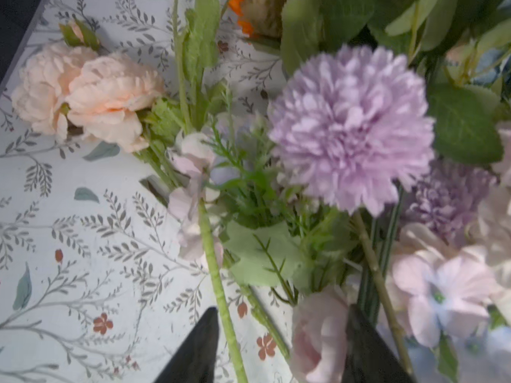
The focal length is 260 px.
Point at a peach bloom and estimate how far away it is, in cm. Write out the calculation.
Pixel: (52, 68)
Edges: (33, 129), (65, 45)
Apparent span = √((65 - 33)² + (129 - 45)²) = 90 px
Physical span ≈ 6.6 cm
Distance = focal length · physical span / apparent span = 260 · 6.6 / 90 = 19.1 cm
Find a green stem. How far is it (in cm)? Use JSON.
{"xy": [208, 240], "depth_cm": 16.9}
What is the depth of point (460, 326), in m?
0.112
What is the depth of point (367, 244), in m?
0.124
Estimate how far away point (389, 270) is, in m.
0.127
